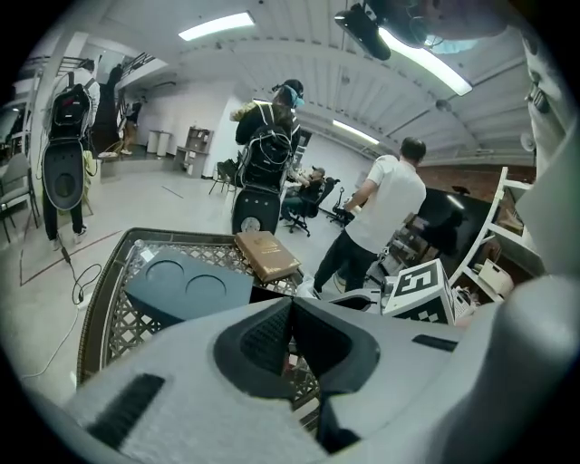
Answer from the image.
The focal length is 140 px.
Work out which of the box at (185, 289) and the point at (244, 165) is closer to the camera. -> When the box at (185, 289) and the point at (244, 165) are compared by distance to the camera, the closer is the box at (185, 289).
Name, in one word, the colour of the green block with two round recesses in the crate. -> Blue-grey
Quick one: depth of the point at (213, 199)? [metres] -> Relative to the camera, the point at (213, 199) sits at a depth of 2.36 m.
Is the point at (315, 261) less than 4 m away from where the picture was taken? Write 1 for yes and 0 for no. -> 1
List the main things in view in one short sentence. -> There are several people, a crate with a dark blue-grey block and a brown book-like item, a black-and-white marker cube, chairs, a white shelf and ceiling lights.
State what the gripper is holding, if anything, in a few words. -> Nothing; its jaws look empty.
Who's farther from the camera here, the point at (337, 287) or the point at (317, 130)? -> Between the point at (337, 287) and the point at (317, 130), the one lying at greater depth is the point at (317, 130).
